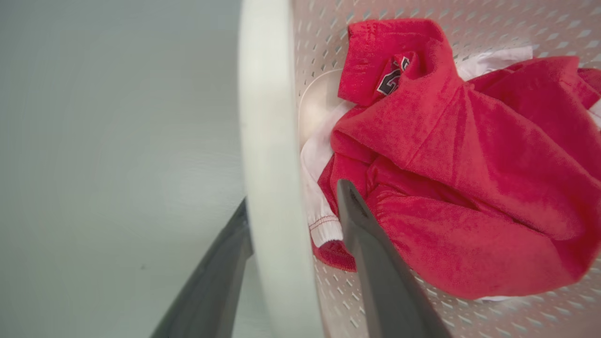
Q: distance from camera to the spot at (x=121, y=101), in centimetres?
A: 20.1 centimetres, roughly.
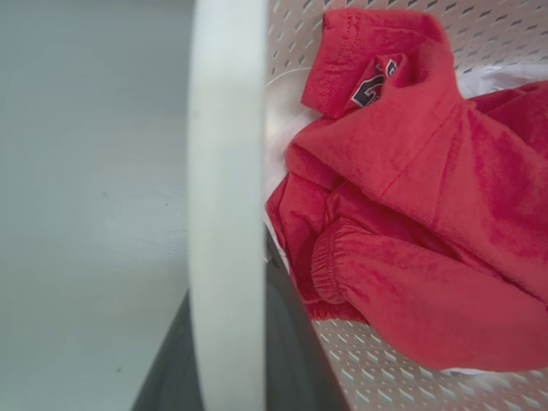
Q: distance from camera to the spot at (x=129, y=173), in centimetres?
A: 19.6 centimetres, roughly.
